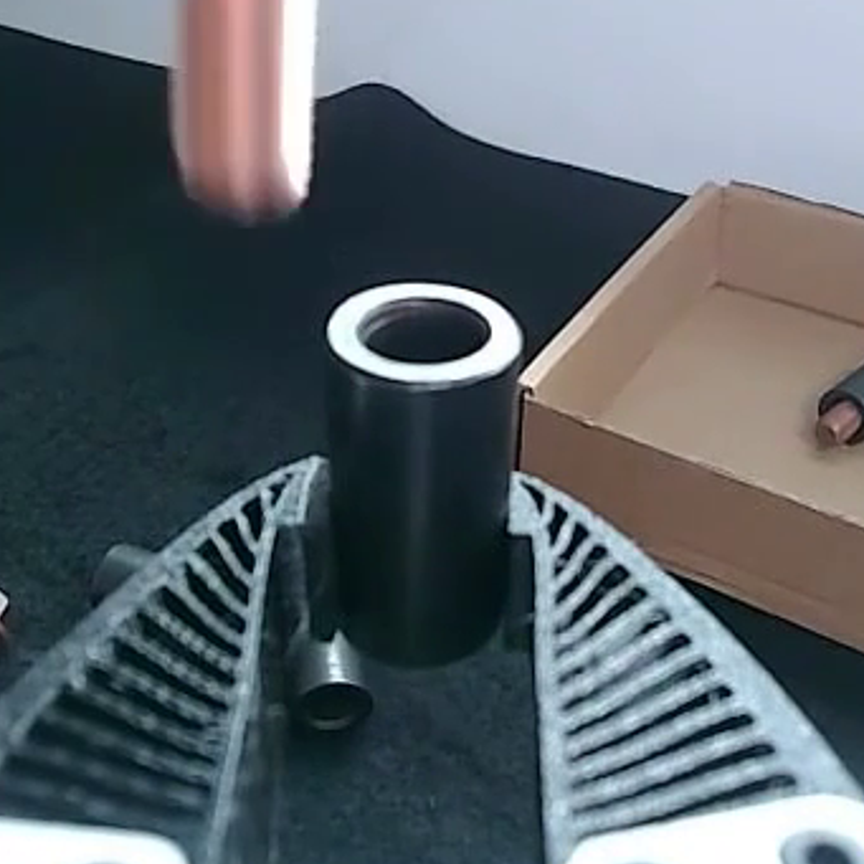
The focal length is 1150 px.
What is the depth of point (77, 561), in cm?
29.8
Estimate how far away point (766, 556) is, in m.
0.28
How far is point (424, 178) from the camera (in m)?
0.49
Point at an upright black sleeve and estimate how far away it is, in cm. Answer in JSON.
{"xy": [424, 472], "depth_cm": 11.5}
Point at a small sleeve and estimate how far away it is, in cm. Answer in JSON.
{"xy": [325, 685], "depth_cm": 26.0}
